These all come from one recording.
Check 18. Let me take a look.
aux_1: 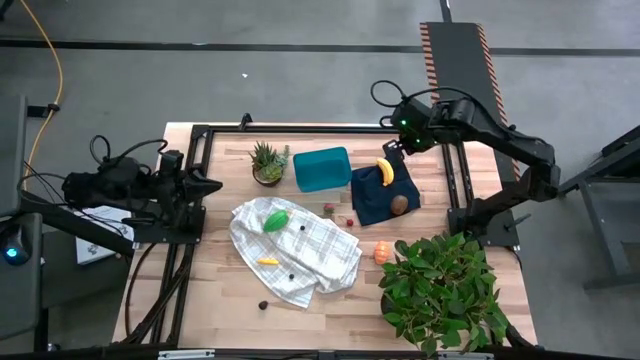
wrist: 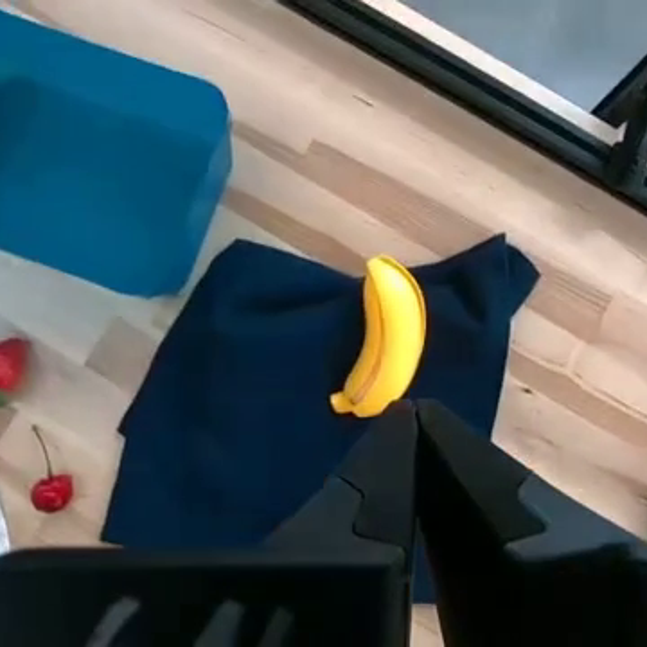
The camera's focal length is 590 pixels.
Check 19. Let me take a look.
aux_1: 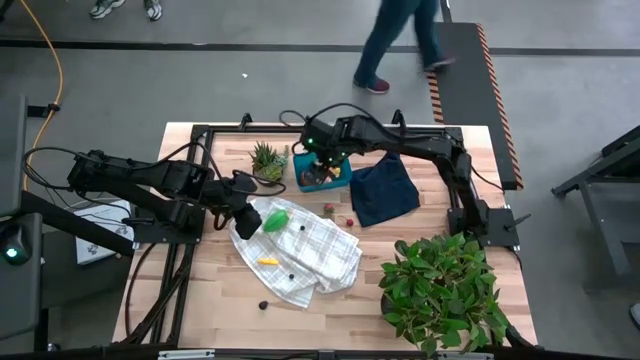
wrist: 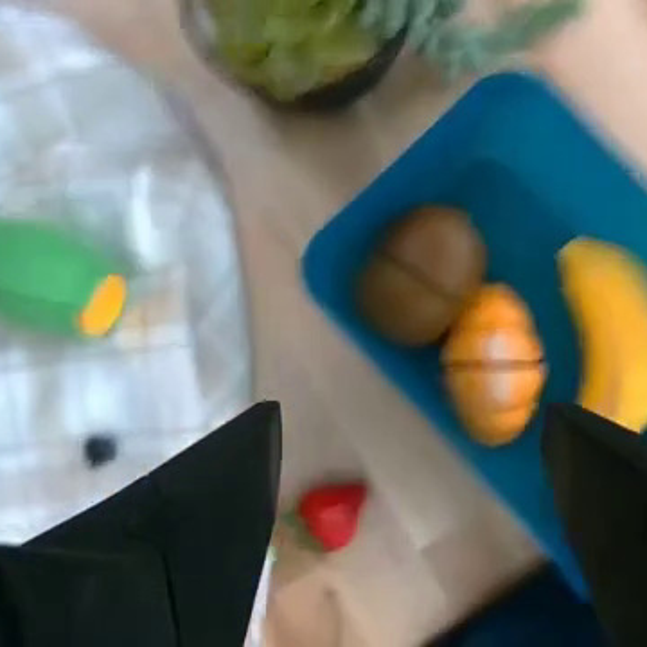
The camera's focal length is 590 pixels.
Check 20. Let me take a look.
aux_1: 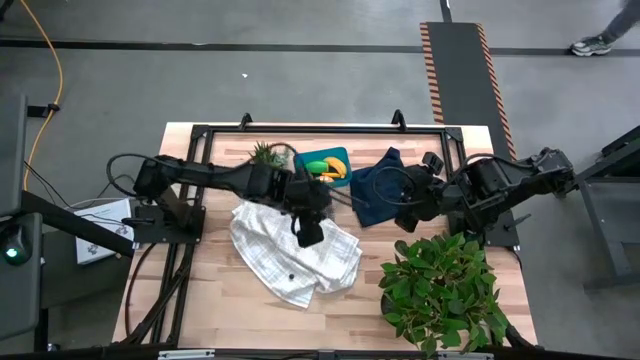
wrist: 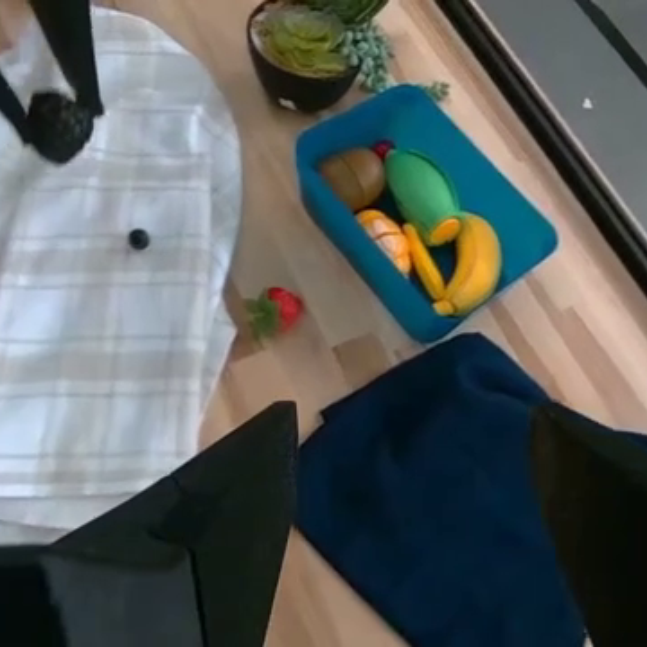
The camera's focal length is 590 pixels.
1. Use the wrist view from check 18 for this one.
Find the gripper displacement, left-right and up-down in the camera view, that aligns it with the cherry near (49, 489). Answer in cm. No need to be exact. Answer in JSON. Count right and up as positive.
{"right_cm": -20, "up_cm": -16}
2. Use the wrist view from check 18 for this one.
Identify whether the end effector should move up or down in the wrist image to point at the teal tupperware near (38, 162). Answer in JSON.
{"value": "up"}
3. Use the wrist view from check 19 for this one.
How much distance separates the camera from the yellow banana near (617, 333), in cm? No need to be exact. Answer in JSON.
{"value_cm": 25}
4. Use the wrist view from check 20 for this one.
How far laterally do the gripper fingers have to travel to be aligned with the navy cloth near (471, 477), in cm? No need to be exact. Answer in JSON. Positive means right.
{"right_cm": 6}
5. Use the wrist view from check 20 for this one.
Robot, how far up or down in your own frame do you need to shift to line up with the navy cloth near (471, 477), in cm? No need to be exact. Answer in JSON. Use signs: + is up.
{"up_cm": -19}
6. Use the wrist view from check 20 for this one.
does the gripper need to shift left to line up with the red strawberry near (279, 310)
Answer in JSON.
{"value": true}
